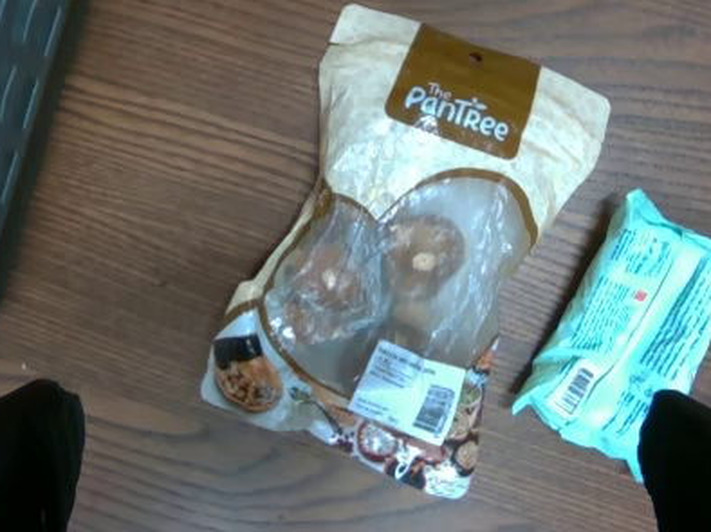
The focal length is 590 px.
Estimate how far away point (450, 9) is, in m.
0.32
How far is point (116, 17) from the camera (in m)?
0.33
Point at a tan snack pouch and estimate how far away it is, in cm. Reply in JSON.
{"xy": [350, 354], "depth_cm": 28.3}
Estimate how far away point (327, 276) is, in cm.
28.7
